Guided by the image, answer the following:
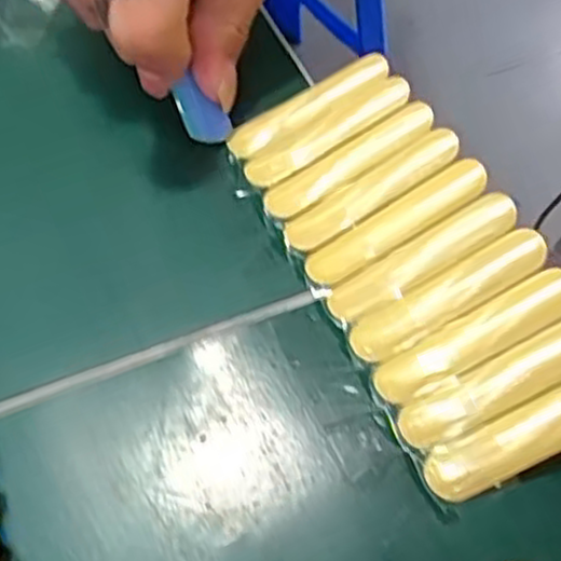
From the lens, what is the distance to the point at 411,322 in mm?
232

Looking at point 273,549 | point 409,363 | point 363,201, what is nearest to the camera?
point 273,549

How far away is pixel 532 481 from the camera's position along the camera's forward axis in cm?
20.6

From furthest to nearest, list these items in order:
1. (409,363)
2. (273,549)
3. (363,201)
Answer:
1. (363,201)
2. (409,363)
3. (273,549)

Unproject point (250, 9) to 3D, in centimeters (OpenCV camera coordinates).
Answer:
(-1.0, -9.3, 27.8)

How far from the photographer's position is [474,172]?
0.816 ft

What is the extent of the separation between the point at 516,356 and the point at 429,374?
0.024 m

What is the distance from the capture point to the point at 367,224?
252 millimetres

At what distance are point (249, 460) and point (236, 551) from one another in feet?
0.080

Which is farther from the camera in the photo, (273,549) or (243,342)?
(243,342)

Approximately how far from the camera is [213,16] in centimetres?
27.2

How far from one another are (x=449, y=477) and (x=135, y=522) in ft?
0.270

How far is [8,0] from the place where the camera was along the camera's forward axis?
1.031 feet

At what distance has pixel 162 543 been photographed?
0.205 metres

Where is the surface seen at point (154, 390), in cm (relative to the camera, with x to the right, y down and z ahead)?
(-3.6, 3.1, 22.9)

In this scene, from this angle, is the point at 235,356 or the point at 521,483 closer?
the point at 521,483

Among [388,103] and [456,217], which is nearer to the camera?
[456,217]

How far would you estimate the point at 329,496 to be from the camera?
0.209 meters

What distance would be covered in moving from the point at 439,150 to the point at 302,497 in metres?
0.117

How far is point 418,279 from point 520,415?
0.164ft

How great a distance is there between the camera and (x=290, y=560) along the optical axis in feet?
0.661

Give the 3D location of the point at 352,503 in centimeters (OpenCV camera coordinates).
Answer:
(1.9, 5.8, 20.7)

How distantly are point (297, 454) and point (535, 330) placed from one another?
74 millimetres
